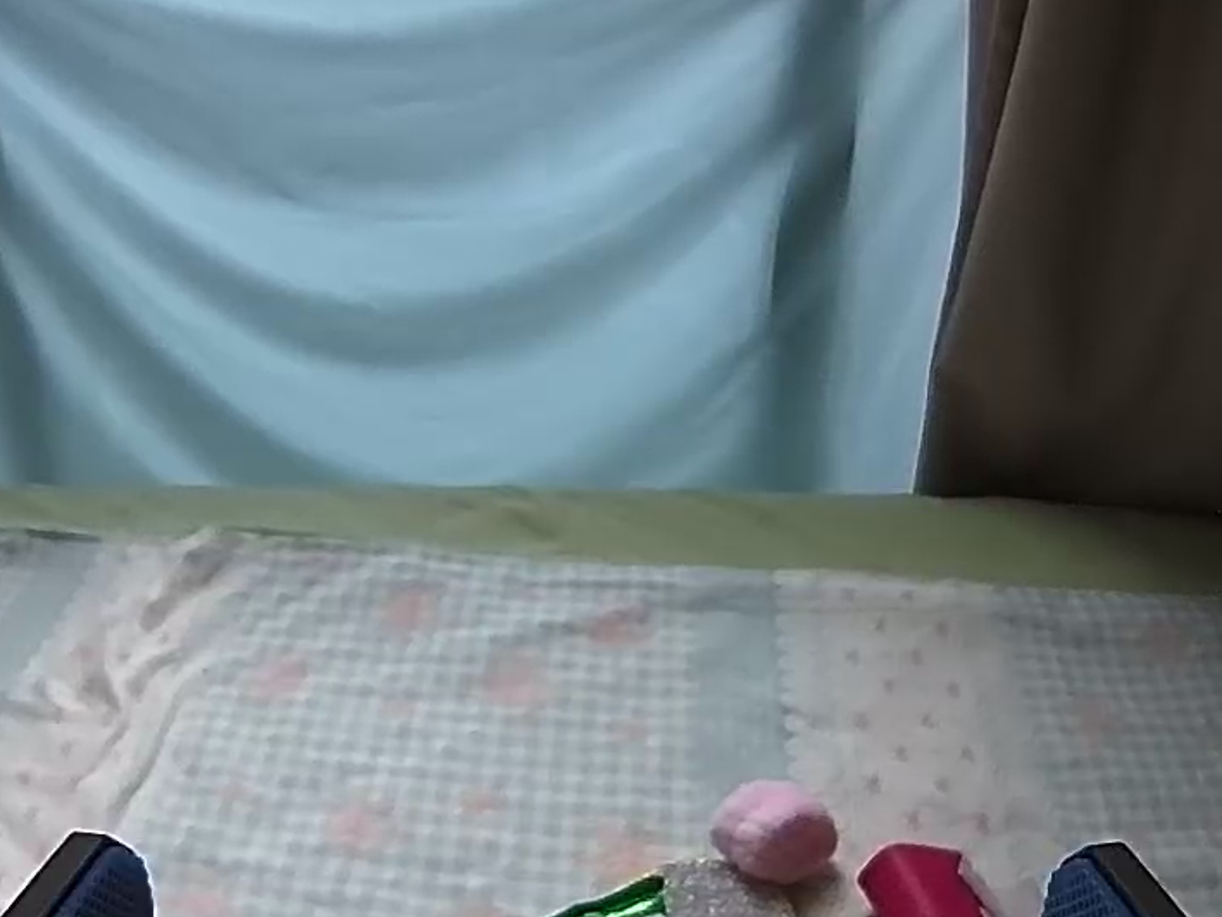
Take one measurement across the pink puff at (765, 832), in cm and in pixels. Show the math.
Real size: about 7.5 cm
Opposite edges: (710, 832), (836, 832)
Apparent size = 836 - 710 = 126 px
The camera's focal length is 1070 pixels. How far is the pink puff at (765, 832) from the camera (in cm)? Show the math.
Depth = focal length * real size / apparent size = 1070 * 7.5 / 126 = 63.7 cm
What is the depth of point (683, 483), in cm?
120.3
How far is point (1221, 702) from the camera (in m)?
0.721
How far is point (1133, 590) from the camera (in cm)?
82.6
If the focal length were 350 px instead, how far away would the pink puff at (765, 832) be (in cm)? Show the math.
Depth = focal length * real size / apparent size = 350 * 7.5 / 126 = 20.8 cm
